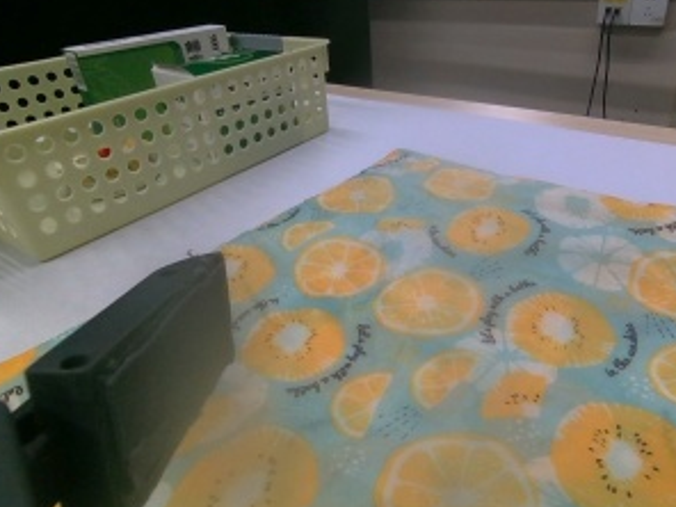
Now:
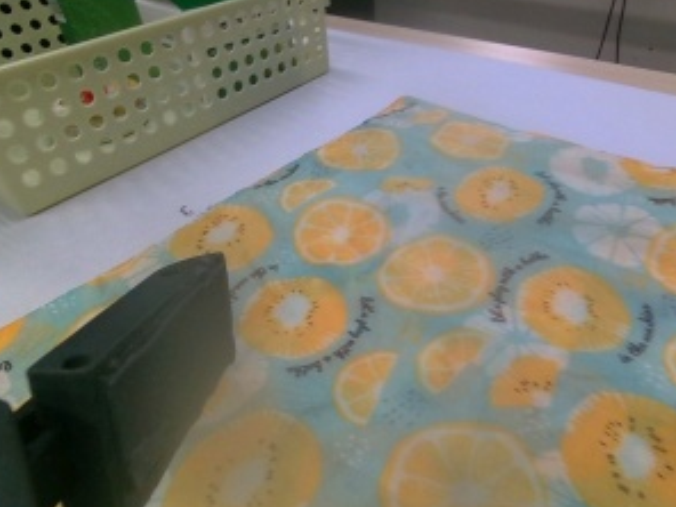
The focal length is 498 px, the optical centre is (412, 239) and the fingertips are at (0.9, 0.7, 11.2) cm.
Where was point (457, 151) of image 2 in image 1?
[448, 194]
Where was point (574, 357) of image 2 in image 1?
[562, 372]
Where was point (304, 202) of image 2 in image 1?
[305, 241]
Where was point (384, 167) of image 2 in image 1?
[380, 210]
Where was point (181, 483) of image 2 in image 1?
[182, 495]
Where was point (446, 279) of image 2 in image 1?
[438, 306]
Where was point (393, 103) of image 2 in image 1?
[389, 155]
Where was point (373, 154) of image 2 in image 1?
[369, 198]
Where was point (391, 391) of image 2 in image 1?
[387, 407]
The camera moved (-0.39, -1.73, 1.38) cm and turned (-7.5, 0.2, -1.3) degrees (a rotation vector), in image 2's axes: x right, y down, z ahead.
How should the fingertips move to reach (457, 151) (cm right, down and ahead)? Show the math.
Same point in image 1: (448, 194)
Lens distortion: small
Corrected for the turn = (448, 194) rotated by (7.5, -0.2, 1.3) degrees = (449, 128)
Shift in y = 128 − 151 = -23 px
Pixels from centre = 128 − 239 = -111 px
Depth = (focal length × move down − pixels from centre × move ahead) ÷ shift = (498 × (-1.73) − (-111) × 1.38) ÷ (-23) = (-861.54 − (-153.18)) ÷ (-23) = -708.36 ÷ (-23) = 30.8 cm
Right of the camera = (x − centre x) × depth ÷ focal length = (457 − 412) × 30.8 ÷ 498 = 2.8 cm
Down from the camera = (y − centre y) × depth ÷ focal length = (151 − 239) × 30.8 ÷ 498 = -5.4 cm
Offset = (right, down, depth) − fingertips = (2.8, -5.4, 30.8) − (0.9, 0.7, 11.2) = (1.9, -6.1, 19.6) cm
Between the fingers? no
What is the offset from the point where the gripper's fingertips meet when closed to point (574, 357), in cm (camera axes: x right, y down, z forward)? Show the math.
Same point in image 1: (562, 372)
Lens distortion: small
Corrected for the turn = (562, 372) rotated by (7.5, -0.2, 1.3) degrees = (554, 307)
Shift in y = 307 − 357 = -50 px
Pixels from centre = 307 − 239 = 68 px
Depth = (focal length × move down − pixels from centre × move ahead) ÷ shift = (498 × (-1.73) − 68 × 1.38) ÷ (-50) = (-861.54 − 93.84) ÷ (-50) = -955.38 ÷ (-50) = 19.1 cm
Right of the camera = (x − centre x) × depth ÷ focal length = (574 − 412) × 19.1 ÷ 498 = 6.2 cm
Down from the camera = (y − centre y) × depth ÷ focal length = (357 − 239) × 19.1 ÷ 498 = 4.5 cm
Offset = (right, down, depth) − fingertips = (6.2, 4.5, 19.1) − (0.9, 0.7, 11.2) = (5.3, 3.8, 7.9) cm
Between the fingers? no
